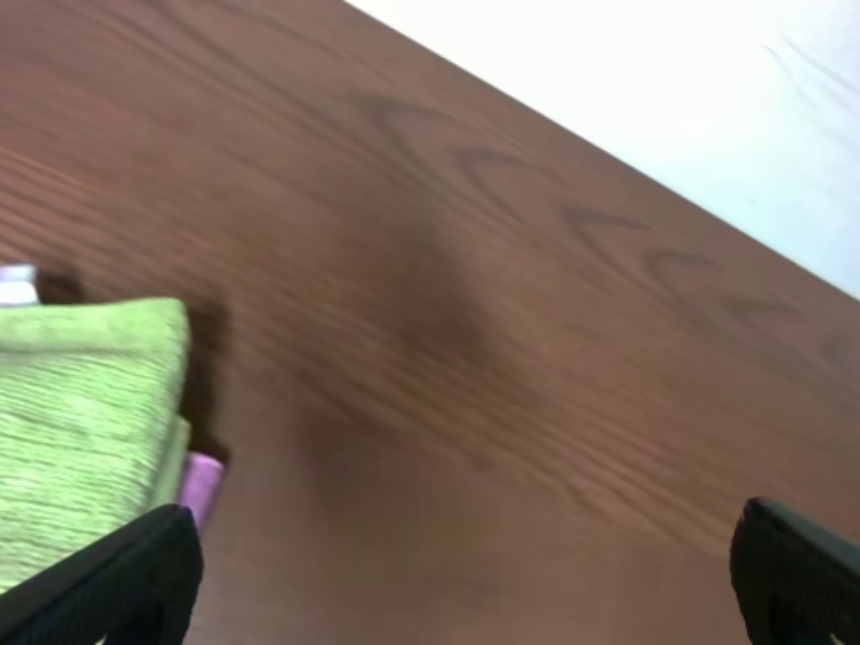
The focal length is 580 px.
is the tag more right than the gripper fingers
no
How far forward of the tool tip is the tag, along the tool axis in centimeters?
Approx. 19.0 cm.
